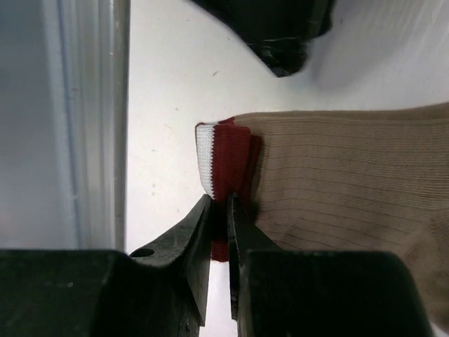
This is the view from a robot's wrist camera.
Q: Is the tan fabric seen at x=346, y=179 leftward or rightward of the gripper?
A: right
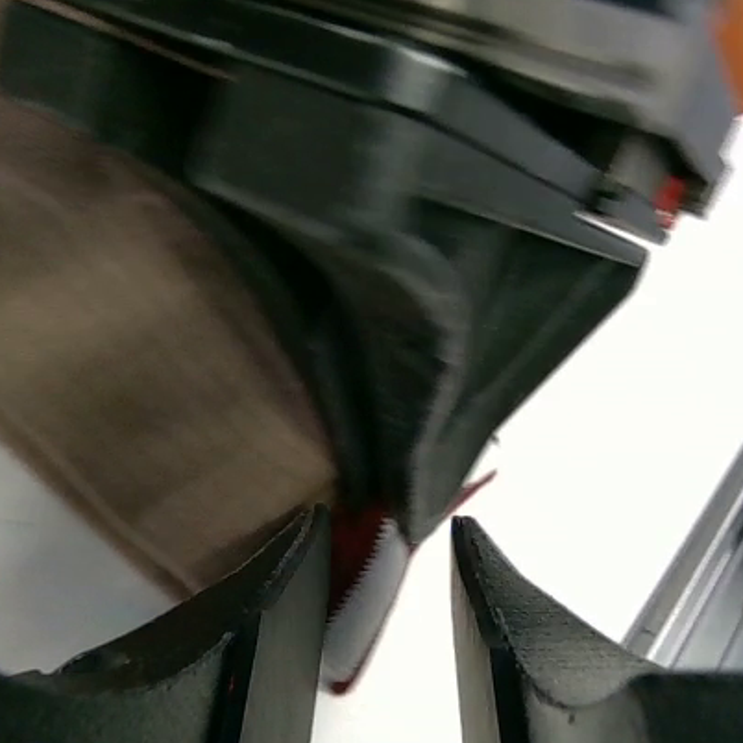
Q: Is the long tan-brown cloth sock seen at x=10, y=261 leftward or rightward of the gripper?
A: left
